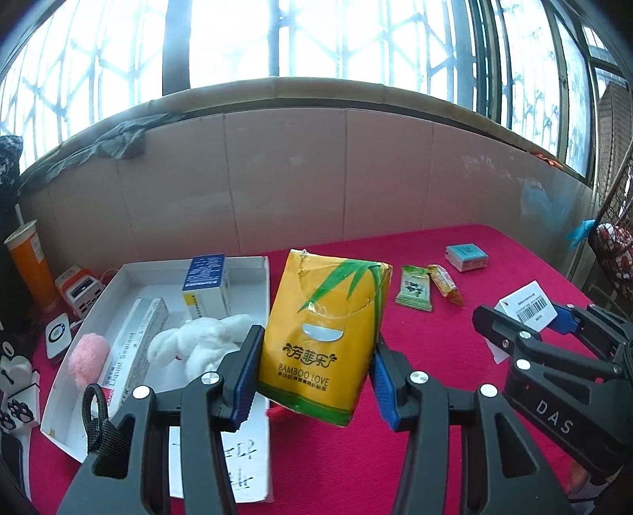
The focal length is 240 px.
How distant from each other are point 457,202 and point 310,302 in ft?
1.845

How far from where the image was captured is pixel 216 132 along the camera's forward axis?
31.3 centimetres

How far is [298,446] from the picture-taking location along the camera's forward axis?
0.167 meters

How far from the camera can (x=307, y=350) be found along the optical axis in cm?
9.6

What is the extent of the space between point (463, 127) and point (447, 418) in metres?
0.662

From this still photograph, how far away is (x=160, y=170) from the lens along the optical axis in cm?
31.2

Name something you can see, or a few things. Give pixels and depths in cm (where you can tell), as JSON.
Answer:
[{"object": "sealant box", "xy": [135, 345], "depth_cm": 20.4}, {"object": "pink pompom", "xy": [89, 363]}, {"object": "orange cup", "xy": [30, 266]}, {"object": "white tray", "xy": [263, 277]}, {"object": "yellow tissue pack", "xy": [325, 329], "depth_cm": 9.8}, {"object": "white plush", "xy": [198, 345], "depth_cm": 19.3}]

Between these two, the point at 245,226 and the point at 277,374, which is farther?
the point at 245,226

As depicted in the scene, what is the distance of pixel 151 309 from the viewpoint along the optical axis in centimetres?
25.3

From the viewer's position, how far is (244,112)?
309 millimetres

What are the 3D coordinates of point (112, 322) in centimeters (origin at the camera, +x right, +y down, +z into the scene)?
(-29.7, 8.1, 26.0)

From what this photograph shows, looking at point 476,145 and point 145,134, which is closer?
point 145,134

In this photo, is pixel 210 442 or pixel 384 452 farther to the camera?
pixel 384 452

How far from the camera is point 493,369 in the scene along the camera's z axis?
210mm

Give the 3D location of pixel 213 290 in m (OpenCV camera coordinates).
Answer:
(-0.117, 0.027, 0.266)

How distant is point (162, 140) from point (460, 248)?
541mm

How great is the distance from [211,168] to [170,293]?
20.5 cm

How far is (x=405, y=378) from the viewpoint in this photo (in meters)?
0.076
